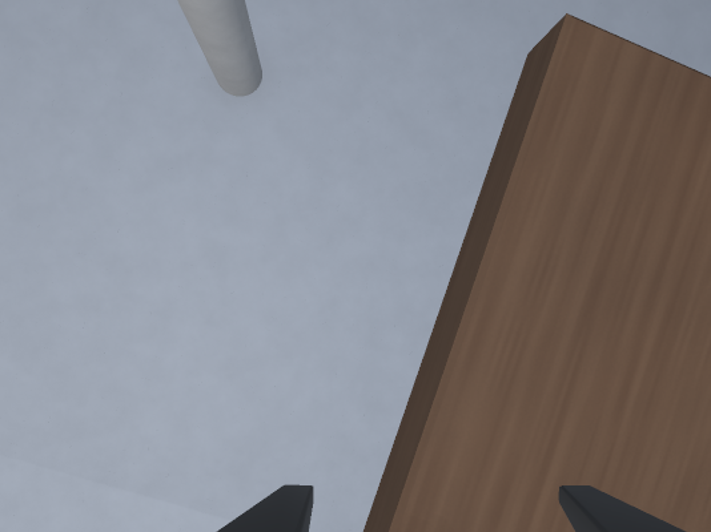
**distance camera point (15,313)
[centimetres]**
About 88.3 centimetres

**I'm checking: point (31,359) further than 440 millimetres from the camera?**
Yes

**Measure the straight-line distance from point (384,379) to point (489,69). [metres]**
About 0.674 metres

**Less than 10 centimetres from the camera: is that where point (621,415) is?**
No

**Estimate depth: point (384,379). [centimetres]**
About 94.1 centimetres

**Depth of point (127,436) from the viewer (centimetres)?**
About 89.5 centimetres

